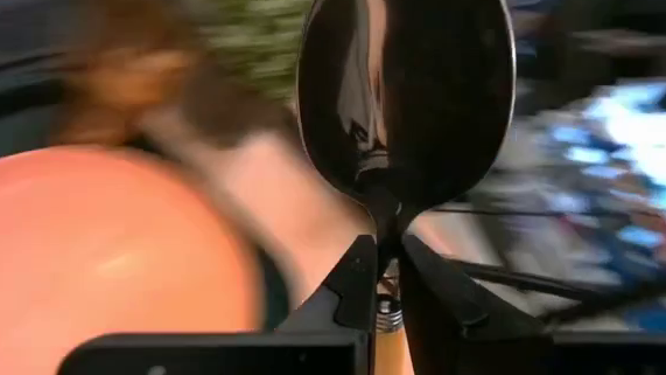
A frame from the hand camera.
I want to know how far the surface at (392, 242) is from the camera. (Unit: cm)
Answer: Close to 10.2 cm.
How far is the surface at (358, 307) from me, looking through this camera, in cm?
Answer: I'd say 6.3 cm.
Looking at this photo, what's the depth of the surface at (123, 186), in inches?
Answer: Roughly 13.8 in.
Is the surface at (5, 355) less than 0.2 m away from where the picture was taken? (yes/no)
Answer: no
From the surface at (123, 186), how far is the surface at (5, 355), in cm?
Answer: Looks like 14.7 cm.
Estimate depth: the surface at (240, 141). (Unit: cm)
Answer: Depth: 52.1 cm.
